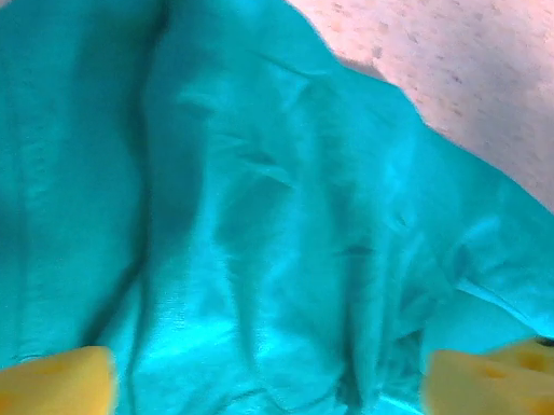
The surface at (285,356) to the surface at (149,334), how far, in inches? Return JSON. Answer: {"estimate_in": 2.0}
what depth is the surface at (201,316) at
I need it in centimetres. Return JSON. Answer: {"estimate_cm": 13.5}
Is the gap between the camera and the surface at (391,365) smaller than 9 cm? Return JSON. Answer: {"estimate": false}
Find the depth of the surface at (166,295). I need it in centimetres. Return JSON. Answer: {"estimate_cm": 12.6}
